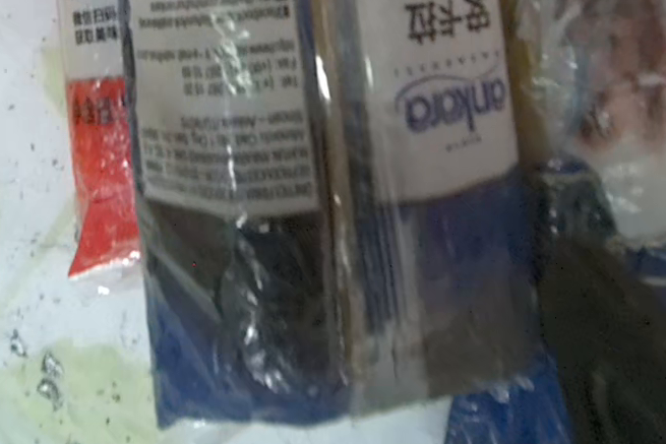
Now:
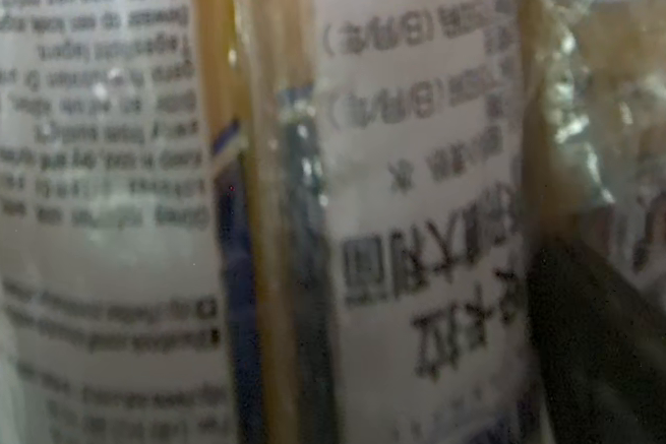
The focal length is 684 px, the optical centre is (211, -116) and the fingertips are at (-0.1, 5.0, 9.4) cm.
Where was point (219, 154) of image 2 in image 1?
out of view
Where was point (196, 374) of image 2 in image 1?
[275, 33]
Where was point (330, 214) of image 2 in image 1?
out of view
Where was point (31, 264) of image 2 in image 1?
out of view
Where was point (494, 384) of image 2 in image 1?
[462, 63]
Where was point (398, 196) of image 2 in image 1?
out of view
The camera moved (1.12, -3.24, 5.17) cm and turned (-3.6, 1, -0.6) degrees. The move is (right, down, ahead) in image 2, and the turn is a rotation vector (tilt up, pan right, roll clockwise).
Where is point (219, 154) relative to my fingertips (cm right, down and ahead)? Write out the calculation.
Match in image 1: out of view, so can't triangulate
Depth by eye ≈ 7.6 cm
Right of the camera ≈ 0.1 cm
Down from the camera ≈ 2.8 cm
From the fingertips = (right, down, depth) - fingertips = (0.1, 2.8, 7.6) - (-0.1, 5.0, 9.4) = (0.2, -2.2, -1.8) cm
Would the fingertips close on that exact spot? no
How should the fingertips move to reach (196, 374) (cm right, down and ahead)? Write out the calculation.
Match in image 1: (275, 33)
Lens distortion: small
Corrected for the turn = (275, 33) rotated by (3.6, -1, 0.6) degrees = (261, -11)
Parallax in y = -11 - 374 = -385 px
Pixels from centre = -11 - (-116) = 105 px
Depth = (focal length * move down - pixels from centre * move ahead) / parallax = (684 * (-3.24) - 105 * 5.17) / (-385) = (-2216.16 - 542.85) / (-385) = -2759.01 / (-385) = 7.2 cm
Right of the camera ≈ -0.2 cm
Down from the camera ≈ 4.8 cm
From the fingertips = (right, down, depth) - fingertips = (-0.2, 4.8, 7.2) - (-0.1, 5.0, 9.4) = (-0.1, -0.2, -2.2) cm
Would the fingertips close on that exact spot? maybe
